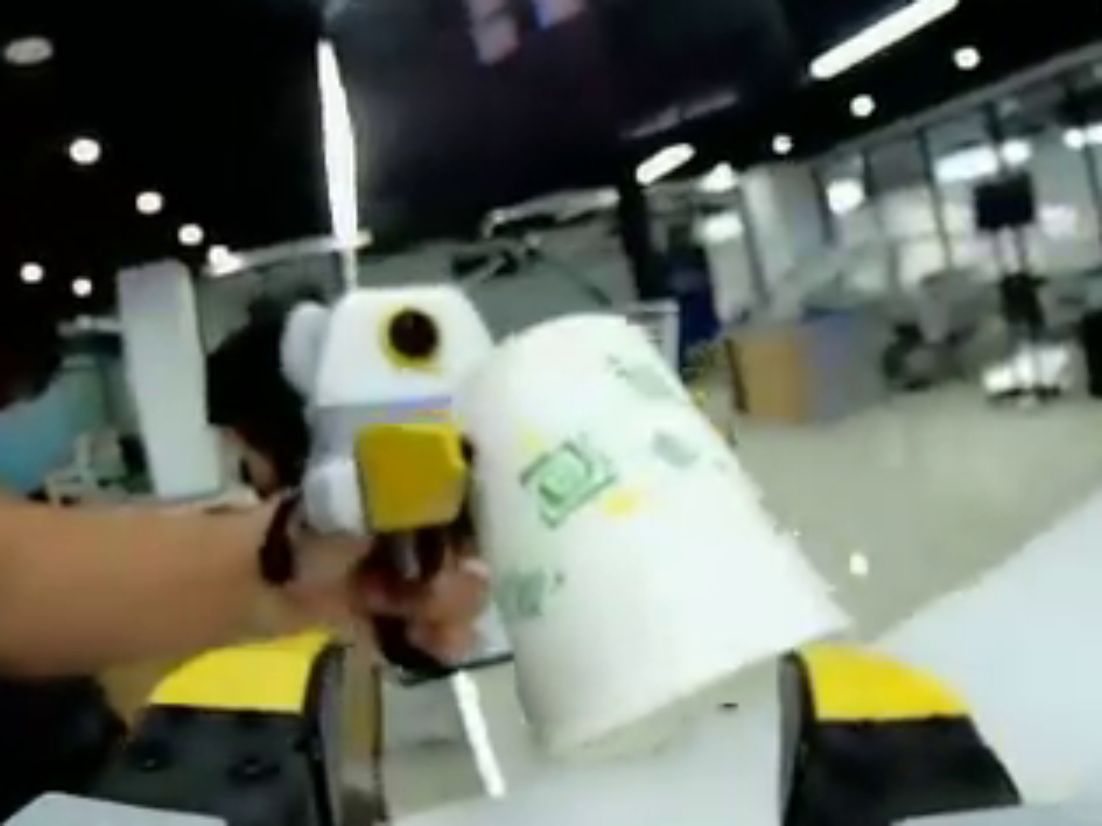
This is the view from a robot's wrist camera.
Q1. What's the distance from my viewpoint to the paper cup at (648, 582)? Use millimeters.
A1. 124 millimeters

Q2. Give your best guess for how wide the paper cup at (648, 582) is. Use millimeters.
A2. 53 millimeters

